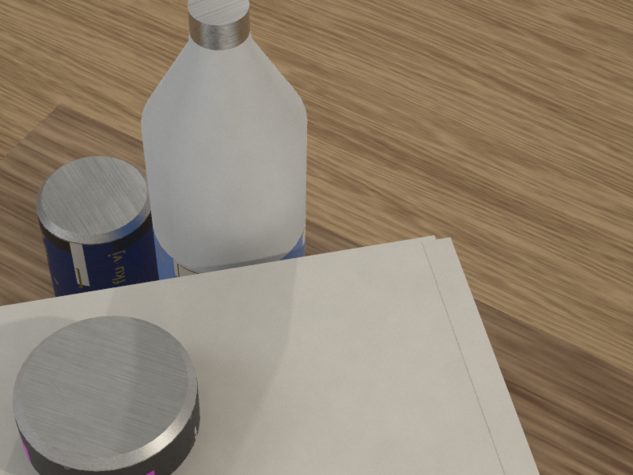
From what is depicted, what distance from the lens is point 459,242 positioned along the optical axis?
174.1 centimetres

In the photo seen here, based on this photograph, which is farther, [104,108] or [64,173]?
[104,108]

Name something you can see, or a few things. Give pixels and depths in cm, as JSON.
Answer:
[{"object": "can", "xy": [108, 400], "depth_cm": 60.2}]

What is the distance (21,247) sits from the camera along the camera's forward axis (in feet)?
3.08

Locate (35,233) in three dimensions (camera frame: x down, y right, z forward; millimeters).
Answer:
(-3, -202, 948)

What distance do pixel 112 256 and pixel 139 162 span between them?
18.9 cm

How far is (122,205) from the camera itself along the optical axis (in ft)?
2.69

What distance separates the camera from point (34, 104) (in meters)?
1.89

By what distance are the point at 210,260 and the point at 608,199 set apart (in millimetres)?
1169

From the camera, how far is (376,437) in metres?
0.63

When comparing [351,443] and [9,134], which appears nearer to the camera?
[351,443]

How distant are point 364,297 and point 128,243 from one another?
19.5 cm

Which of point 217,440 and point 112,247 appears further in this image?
point 112,247

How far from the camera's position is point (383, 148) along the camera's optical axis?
184.9 cm

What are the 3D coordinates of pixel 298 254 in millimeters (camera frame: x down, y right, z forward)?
(10, -10, 757)

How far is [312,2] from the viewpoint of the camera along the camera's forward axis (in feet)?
6.71

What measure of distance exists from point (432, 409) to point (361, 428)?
0.119 feet

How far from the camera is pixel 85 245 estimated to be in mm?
806
